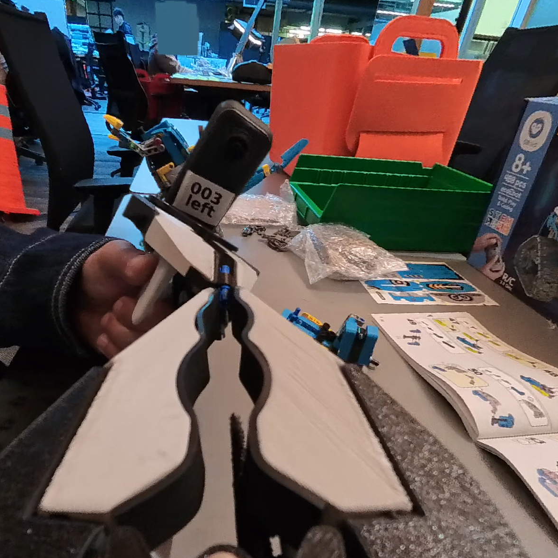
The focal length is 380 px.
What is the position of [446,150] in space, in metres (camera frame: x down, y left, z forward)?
(-0.252, -0.328, 0.881)

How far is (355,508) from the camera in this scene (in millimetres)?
62

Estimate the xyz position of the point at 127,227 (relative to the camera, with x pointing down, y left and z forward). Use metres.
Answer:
(-0.079, 0.244, 0.596)

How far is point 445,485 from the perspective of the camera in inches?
2.65

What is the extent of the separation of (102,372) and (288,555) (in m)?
0.18

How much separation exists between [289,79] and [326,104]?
201 mm

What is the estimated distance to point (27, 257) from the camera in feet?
0.94

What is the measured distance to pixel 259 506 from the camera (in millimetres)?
69

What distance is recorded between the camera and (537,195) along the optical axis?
54.5cm

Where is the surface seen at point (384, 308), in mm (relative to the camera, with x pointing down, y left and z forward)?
(40, -124, 493)

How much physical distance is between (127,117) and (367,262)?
3067mm

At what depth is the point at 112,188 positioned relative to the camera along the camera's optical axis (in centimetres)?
103.3

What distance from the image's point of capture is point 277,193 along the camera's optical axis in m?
0.88

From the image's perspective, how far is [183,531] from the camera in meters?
0.20

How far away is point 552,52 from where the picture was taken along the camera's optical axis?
125.5cm
